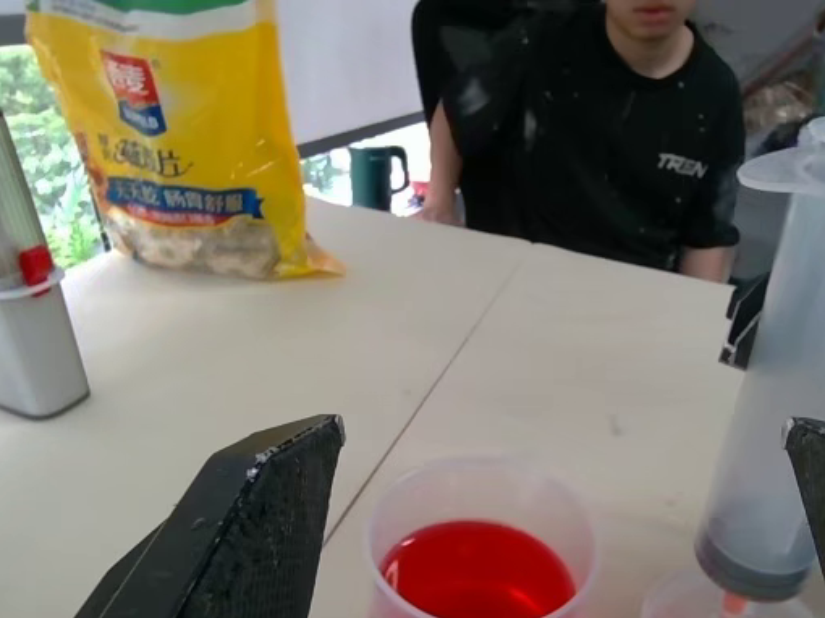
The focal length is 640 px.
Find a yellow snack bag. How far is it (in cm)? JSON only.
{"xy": [169, 84], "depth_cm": 48.7}
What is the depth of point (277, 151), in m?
0.556
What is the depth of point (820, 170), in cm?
13.9
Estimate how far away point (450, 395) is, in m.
0.494
